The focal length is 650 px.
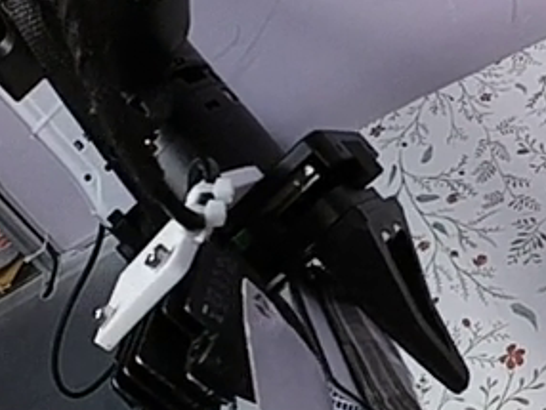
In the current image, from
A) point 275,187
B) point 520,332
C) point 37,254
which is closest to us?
point 275,187

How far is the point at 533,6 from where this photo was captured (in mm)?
712

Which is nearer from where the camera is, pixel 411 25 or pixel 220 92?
pixel 220 92

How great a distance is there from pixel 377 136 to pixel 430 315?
0.474 m

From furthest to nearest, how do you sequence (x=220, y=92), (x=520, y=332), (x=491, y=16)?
(x=491, y=16) → (x=520, y=332) → (x=220, y=92)

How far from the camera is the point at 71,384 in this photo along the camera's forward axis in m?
0.654

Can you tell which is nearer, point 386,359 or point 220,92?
point 386,359

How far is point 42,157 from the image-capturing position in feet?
2.518

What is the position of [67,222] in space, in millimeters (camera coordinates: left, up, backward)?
(268, -21, -824)

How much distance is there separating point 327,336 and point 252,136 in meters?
0.079

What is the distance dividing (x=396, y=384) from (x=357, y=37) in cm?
59.4

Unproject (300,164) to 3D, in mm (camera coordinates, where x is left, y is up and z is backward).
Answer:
(-9, 13, -209)

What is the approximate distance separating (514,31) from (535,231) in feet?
1.115

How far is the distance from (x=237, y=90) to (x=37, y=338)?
38.2 cm

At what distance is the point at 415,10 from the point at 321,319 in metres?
0.583

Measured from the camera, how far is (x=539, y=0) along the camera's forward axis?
70.9 centimetres

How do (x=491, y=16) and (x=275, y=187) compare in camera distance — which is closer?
(x=275, y=187)

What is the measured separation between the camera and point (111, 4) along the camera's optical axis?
168 mm

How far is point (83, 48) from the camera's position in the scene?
0.566ft

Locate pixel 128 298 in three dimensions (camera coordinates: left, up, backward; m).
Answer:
(0.036, -0.023, -0.157)

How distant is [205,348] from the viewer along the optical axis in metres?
0.145

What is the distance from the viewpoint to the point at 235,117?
238 millimetres

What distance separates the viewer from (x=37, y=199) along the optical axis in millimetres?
799
